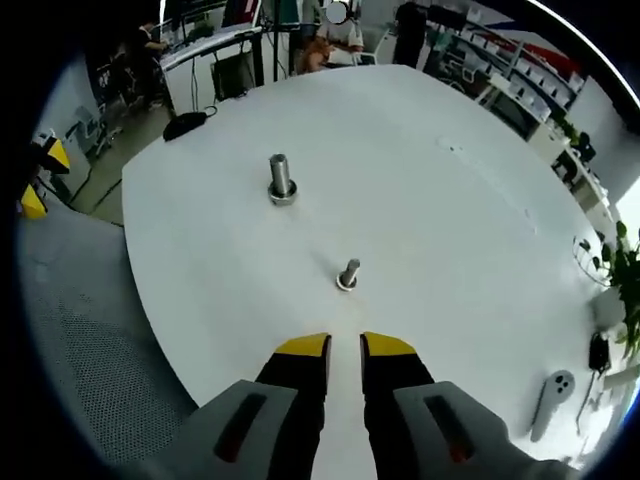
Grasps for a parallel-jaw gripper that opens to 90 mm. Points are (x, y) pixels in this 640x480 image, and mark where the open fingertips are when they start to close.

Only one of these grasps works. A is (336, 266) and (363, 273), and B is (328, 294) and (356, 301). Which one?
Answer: A

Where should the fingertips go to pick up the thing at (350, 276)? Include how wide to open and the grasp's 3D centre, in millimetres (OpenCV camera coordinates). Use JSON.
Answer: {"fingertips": [[336, 258], [361, 293]], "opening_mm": 40, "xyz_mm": [13, 31, 189]}

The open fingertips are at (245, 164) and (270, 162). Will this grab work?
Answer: No

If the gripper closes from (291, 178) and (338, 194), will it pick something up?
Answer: No

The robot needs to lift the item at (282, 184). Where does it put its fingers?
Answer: [[263, 177], [298, 178]]

